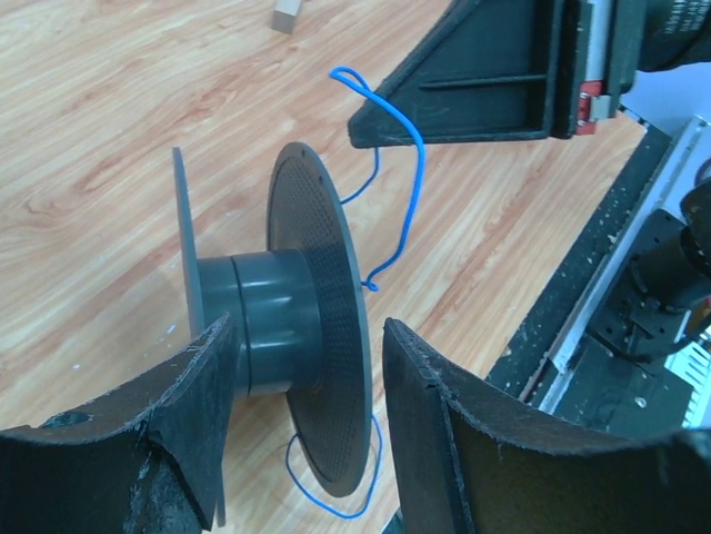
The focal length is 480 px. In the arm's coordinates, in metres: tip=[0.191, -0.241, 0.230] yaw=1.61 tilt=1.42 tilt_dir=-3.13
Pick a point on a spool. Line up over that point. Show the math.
Spool: at (287, 288)
Going straight down, the gripper lands at: (261, 453)
Error right in the image ≈ -0.001 m
Error up in the image ≈ 0.046 m
Image right, in the arm's axes = (cos(yaw), sin(yaw)) = (cos(1.61), sin(1.61)) = (-0.039, 0.999)
Image up, in the arm's axes = (-sin(yaw), cos(yaw)) = (-0.999, -0.039)
Move = error right × image right + error up × image up = -0.001 × (-0.039, 0.999) + 0.046 × (-0.999, -0.039) = (-0.046, -0.003) m
Goal = tip + move = (0.191, -0.241) + (-0.046, -0.003) = (0.145, -0.244) m
Length of the move = √((-0.046)² + (-0.003)²) = 0.046 m
Already lined up (within 0.02 m)? 0.046 ≥ 0.02, so no
